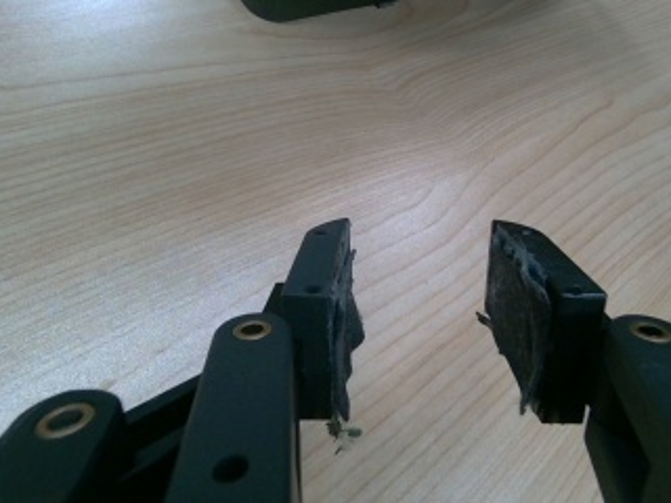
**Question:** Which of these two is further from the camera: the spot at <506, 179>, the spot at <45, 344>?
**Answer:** I'd go with the spot at <506, 179>.

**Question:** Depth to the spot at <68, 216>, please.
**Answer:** The depth is 13.6 cm.

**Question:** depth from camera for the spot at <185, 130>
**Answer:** It's 16.0 cm away.

